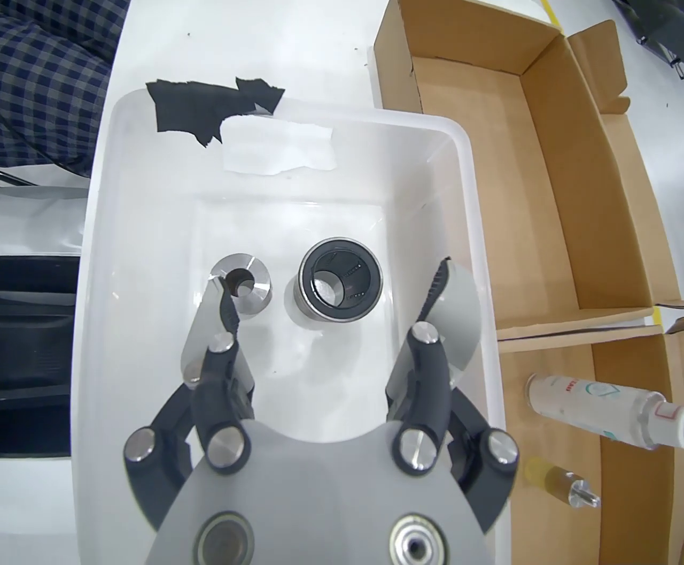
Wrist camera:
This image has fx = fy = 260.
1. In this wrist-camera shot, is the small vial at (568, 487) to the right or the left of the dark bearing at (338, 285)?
right
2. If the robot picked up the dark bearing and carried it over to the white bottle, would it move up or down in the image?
down
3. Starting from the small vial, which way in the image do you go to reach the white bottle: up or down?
up
